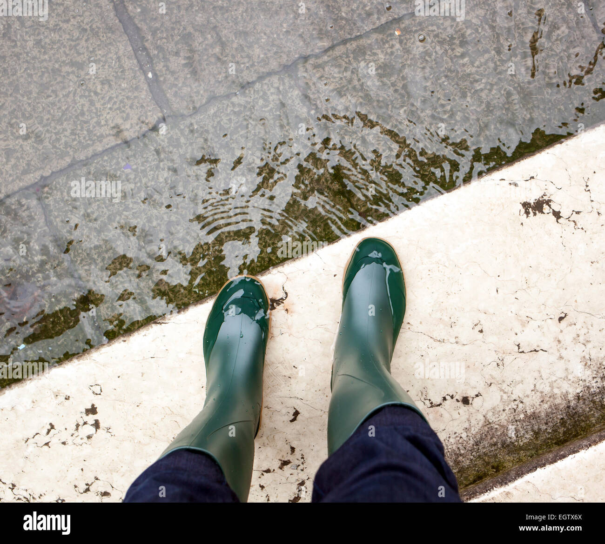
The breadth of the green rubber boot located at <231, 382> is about 8.7 cm.
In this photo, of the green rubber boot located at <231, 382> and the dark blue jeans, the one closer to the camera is the dark blue jeans.
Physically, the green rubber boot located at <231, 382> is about 33.9 cm in length.
